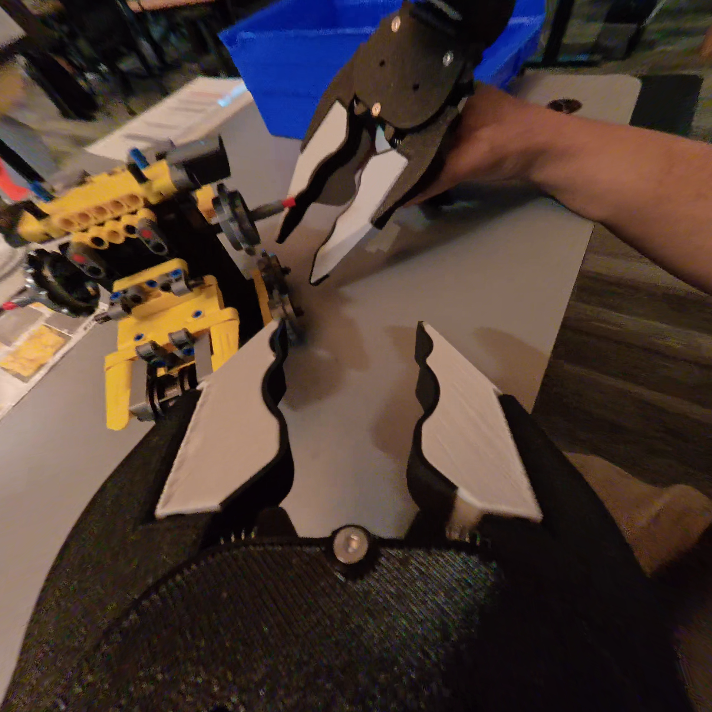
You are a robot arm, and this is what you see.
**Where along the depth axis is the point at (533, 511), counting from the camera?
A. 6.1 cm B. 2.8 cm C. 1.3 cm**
A

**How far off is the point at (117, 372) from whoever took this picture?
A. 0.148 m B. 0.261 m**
A

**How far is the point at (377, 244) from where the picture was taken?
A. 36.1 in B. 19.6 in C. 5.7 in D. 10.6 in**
D

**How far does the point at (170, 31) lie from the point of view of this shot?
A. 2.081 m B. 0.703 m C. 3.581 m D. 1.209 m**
C

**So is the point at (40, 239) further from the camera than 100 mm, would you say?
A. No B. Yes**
B

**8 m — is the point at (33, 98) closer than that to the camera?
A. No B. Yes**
B

